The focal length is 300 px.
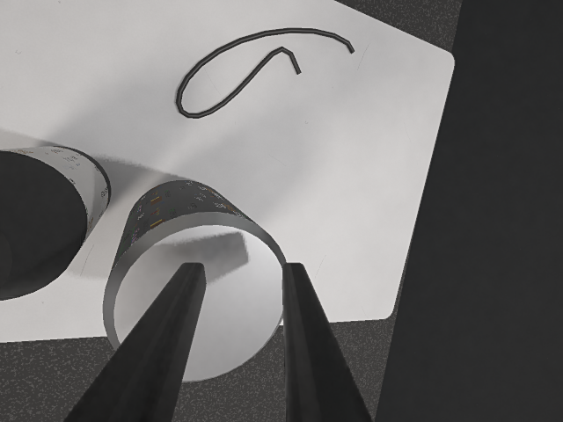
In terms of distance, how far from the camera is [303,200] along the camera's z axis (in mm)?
251

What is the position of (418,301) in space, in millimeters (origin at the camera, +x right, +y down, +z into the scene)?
(291, 194, 649)

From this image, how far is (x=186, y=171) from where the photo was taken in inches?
8.33

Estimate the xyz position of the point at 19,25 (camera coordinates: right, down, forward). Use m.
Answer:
(-0.140, -0.099, 0.163)

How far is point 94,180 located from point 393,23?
9.84 inches

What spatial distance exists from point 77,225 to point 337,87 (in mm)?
204

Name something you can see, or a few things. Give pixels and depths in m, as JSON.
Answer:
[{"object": "can", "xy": [227, 262], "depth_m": 0.119}, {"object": "bottle", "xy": [46, 213], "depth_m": 0.099}]

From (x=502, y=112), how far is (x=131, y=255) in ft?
2.00

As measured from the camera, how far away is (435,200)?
2.033ft

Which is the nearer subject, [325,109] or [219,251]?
[219,251]

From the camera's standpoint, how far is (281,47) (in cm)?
21.5

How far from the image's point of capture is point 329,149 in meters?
0.25

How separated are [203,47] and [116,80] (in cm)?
5.8

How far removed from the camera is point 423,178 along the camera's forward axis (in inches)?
11.68

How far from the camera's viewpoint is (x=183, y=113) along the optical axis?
0.655 feet

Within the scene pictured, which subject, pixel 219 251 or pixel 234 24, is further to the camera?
pixel 234 24

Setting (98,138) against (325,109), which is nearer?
(98,138)

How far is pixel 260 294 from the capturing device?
128mm
